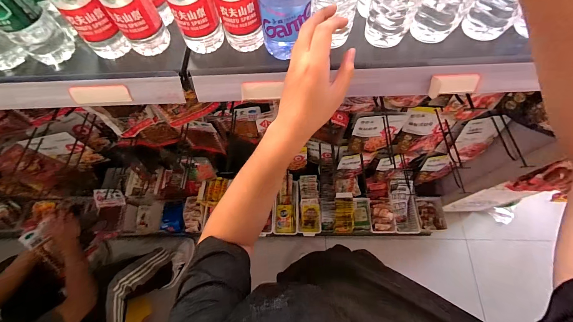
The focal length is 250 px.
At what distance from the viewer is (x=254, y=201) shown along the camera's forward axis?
0.352 meters

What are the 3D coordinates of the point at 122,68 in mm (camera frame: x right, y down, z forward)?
(-272, -154, 416)

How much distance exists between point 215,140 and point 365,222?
83.4 centimetres

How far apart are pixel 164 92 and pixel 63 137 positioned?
837 mm

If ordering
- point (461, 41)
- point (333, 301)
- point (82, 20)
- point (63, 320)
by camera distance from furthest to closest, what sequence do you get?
point (63, 320) > point (461, 41) > point (82, 20) > point (333, 301)

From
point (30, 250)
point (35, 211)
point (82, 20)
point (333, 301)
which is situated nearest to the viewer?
point (333, 301)

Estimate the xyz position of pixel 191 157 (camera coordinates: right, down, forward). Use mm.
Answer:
(-436, -15, 1152)

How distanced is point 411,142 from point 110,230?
4.855 feet

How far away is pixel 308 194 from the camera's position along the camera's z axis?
4.290ft

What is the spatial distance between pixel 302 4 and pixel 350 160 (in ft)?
2.839

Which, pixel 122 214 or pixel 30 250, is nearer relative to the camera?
pixel 30 250

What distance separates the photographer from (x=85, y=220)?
1.062 metres

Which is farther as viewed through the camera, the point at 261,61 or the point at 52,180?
the point at 52,180

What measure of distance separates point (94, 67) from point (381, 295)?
0.554 m

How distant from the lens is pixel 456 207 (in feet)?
4.546

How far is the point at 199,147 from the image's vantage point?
3.550 feet

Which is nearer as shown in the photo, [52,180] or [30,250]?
[30,250]

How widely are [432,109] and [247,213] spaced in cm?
79.8

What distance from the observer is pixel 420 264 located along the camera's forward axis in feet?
4.804

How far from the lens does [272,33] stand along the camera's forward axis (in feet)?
1.161

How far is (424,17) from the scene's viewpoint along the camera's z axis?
1.231 ft

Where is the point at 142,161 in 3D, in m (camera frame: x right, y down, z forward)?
(-0.732, 0.001, 1.271)

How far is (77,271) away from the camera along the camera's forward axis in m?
0.966
